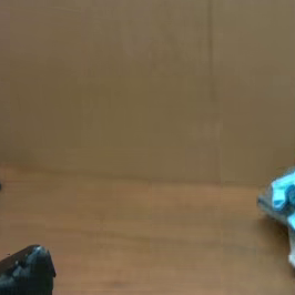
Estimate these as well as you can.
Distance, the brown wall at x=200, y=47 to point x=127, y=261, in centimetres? ~34.6 centimetres
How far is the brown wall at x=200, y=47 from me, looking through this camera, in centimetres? ~56.6 centimetres
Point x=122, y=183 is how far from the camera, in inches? ~29.3 inches
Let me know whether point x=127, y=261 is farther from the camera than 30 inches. Nope
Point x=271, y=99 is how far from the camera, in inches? ~22.4 inches
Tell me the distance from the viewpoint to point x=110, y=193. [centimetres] ~71.9 centimetres
